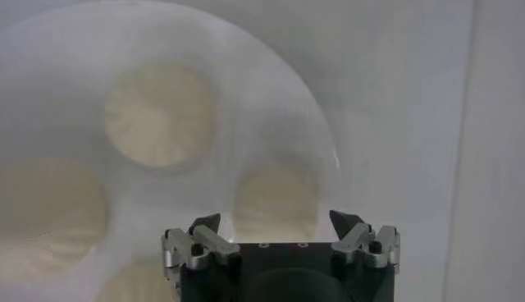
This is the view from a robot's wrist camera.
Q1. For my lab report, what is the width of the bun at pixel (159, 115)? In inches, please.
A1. About 3.2in.

